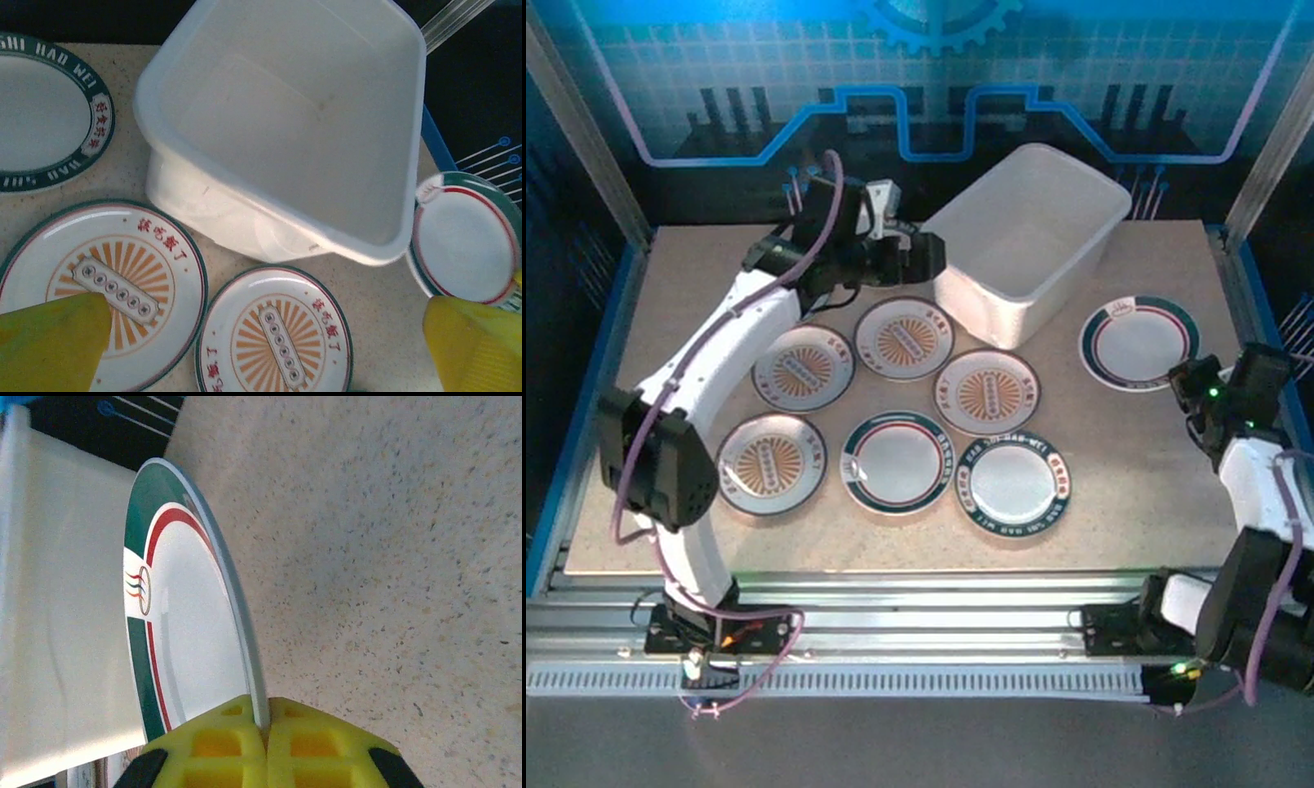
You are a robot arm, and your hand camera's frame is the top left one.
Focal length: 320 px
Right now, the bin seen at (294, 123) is 16.4 inches from the gripper tips.
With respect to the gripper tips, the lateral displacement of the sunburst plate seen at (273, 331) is 0.4 inches to the right.
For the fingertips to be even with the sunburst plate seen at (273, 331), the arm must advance 7.2 inches.
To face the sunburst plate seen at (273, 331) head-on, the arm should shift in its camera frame down.
